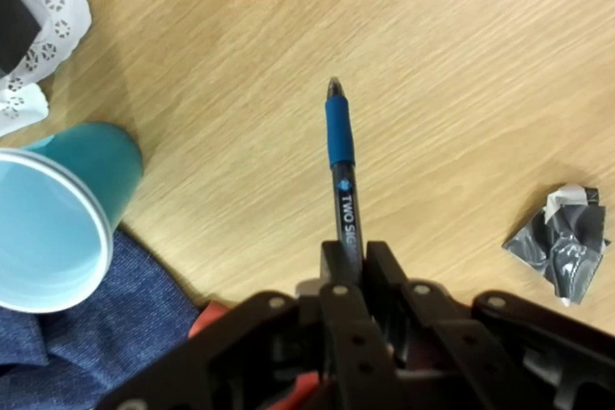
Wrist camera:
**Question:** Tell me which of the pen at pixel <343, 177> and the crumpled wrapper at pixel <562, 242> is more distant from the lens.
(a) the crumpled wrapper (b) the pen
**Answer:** a

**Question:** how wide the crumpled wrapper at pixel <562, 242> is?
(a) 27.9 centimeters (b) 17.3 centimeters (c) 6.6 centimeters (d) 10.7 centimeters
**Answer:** c

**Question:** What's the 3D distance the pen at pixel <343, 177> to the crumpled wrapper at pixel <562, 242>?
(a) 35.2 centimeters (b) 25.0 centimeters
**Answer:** b

